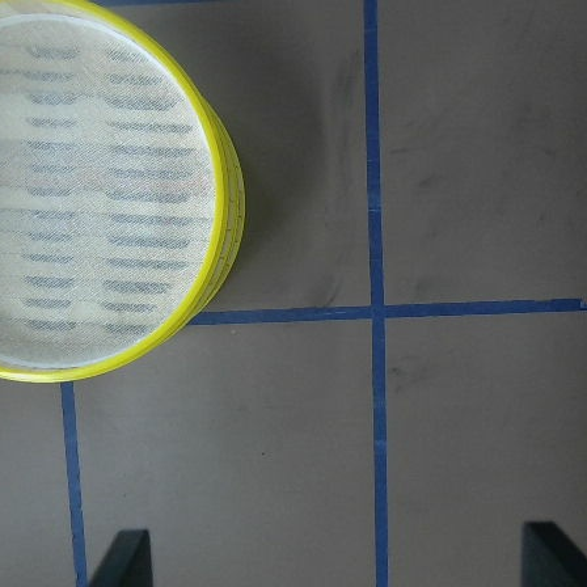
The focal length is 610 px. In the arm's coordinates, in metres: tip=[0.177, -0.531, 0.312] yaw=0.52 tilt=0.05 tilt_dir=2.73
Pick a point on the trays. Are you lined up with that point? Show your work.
Trays: at (49, 182)
Where the gripper would land: (315, 369)
Gap right in the picture ≈ -0.162 m
Gap up in the picture ≈ 0.130 m
Picture right, in the arm's axes = (cos(yaw), sin(yaw)) = (cos(0.52), sin(0.52)) = (0.868, 0.497)
Picture up, in the arm's axes = (-sin(yaw), cos(yaw)) = (-0.497, 0.868)
Move = gap right × picture right + gap up × picture up = -0.162 × (0.868, 0.497) + 0.130 × (-0.497, 0.868) = (-0.205, 0.032) m
New position = tip + move = (0.177, -0.531) + (-0.205, 0.032) = (-0.028, -0.499) m
Distance to move = √((-0.205)² + 0.032²) = 0.207 m
Lined up (within 0.02 m)? 0.207 ≥ 0.02, so no
